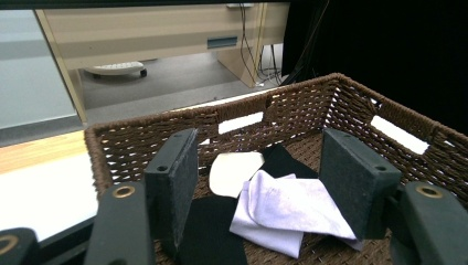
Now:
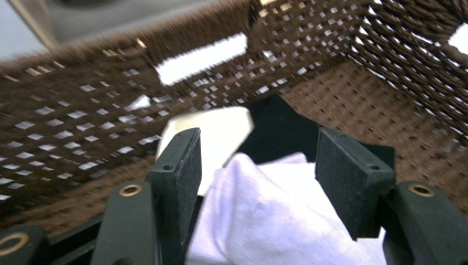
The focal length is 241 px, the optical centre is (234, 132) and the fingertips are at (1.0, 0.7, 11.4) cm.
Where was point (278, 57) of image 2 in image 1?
[279, 126]
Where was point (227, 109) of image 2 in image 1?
[248, 153]
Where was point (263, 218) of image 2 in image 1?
[275, 196]
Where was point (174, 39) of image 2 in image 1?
[231, 111]
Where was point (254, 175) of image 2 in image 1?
[269, 178]
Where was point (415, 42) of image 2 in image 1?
[355, 123]
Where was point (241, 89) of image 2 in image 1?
[257, 142]
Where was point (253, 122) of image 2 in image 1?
[264, 159]
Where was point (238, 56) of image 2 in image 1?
[258, 123]
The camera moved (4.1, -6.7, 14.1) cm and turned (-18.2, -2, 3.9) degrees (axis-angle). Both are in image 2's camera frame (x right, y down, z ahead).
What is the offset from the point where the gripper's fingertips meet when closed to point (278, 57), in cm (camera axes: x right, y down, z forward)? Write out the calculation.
Match in image 1: (279, 126)
Lens distortion: small
With the camera's turn undone = (279, 126) rotated by (18.2, 2, -3.9) degrees = (288, 42)
Parallax in y = 42 − 57 = -15 px
Pixels from centre = 42 − 132 = -90 px
Depth = (focal length × move down − pixels from centre × move ahead) / parallax = (241 × (-6.7) − (-90) × 14.1) / (-15) = (-1614.7 − (-1269)) / (-15) = -345.7 / (-15) = 23.0 cm
Right of the camera = (x − centre x) × depth / focal length = (278 − 234) × 23.0 / 241 = 4.2 cm
Down from the camera = (y − centre y) × depth / focal length = (57 − 132) × 23.0 / 241 = -7.2 cm
Offset = (right, down, depth) − fingertips = (4.2, -7.2, 23.0) − (1.0, 0.7, 11.4) = (3.2, -7.9, 11.6) cm
Between the fingers? no
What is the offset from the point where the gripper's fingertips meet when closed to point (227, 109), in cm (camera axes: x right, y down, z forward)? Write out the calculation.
Match in image 1: (248, 153)
Lens distortion: small
With the camera's turn undone = (248, 153) rotated by (18.2, 2, -3.9) degrees = (256, 74)
Parallax in y = 74 − 109 = -35 px
Pixels from centre = 74 − 132 = -58 px
Depth = (focal length × move down − pixels from centre × move ahead) / parallax = (241 × (-6.7) − (-58) × 14.1) / (-35) = (-1614.7 − (-817.8)) / (-35) = -796.9 / (-35) = 22.8 cm
Right of the camera = (x − centre x) × depth / focal length = (227 − 234) × 22.8 / 241 = -0.7 cm
Down from the camera = (y − centre y) × depth / focal length = (109 − 132) × 22.8 / 241 = -2.2 cm
Offset = (right, down, depth) − fingertips = (-0.7, -2.2, 22.8) − (1.0, 0.7, 11.4) = (-1.7, -2.9, 11.4) cm
Between the fingers? no
